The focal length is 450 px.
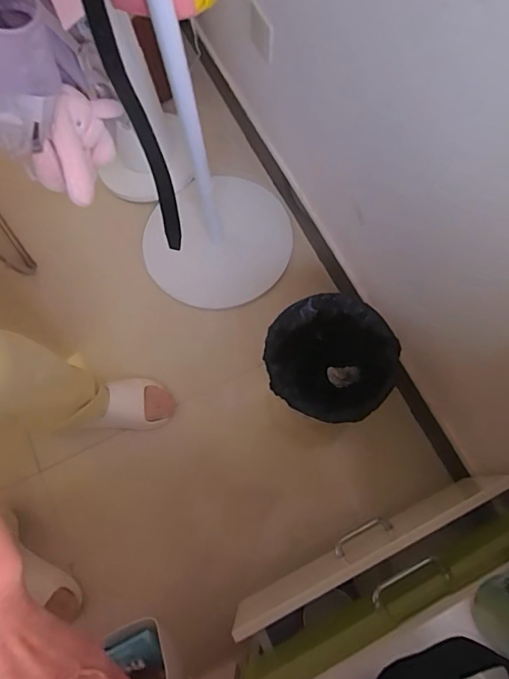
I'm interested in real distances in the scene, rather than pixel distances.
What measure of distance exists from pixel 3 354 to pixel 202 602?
123.1 cm

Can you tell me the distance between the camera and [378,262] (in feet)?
3.45

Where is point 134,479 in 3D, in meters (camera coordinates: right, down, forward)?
(-0.504, 0.586, 1.892)

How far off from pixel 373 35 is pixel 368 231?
39.3cm

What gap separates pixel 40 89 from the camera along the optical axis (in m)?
0.41

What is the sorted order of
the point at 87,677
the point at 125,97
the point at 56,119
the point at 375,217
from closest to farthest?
1. the point at 87,677
2. the point at 125,97
3. the point at 56,119
4. the point at 375,217

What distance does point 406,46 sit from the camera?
2.432ft

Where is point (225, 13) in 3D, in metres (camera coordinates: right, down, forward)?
(-0.064, -0.722, 0.999)

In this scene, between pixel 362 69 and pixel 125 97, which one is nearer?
pixel 125 97

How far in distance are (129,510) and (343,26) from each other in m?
1.72

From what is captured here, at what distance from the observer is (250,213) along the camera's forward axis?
1153 millimetres

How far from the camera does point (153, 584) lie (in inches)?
60.52

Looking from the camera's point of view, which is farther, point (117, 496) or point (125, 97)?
point (117, 496)

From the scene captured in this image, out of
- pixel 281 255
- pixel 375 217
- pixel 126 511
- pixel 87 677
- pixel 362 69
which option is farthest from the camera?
pixel 126 511

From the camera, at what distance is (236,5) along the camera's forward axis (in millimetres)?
948

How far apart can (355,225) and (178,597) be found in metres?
1.29

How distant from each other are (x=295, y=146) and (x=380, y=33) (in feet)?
1.07

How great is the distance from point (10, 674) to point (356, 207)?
3.283ft

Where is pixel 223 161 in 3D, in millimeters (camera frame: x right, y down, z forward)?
(-95, -543, 1377)

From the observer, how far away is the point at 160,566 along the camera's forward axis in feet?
5.24

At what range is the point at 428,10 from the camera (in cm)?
67.2

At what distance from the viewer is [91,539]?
167.3 cm

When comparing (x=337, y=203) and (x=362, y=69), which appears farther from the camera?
(x=337, y=203)
